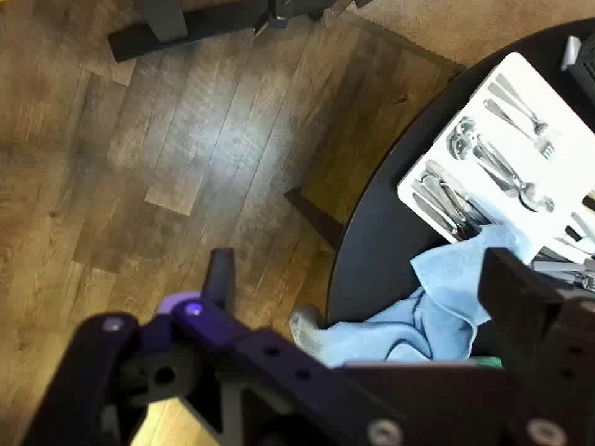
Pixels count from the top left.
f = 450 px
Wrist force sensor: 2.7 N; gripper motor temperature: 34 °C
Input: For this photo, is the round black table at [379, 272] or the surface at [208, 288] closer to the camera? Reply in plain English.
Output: That's the surface at [208, 288].
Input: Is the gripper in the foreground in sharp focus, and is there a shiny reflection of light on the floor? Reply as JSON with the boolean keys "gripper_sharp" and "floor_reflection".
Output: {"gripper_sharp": false, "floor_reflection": true}
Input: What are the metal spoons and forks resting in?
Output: In the white tray
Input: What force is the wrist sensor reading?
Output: 2.7 N
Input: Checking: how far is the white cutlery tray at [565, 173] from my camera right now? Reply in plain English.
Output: About 0.535 m from the camera.
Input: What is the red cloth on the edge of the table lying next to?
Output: The cloth is light blue, not red, and it lies next to the cutlery tray.
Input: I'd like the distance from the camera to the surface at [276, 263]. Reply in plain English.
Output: 1.262 m from the camera.
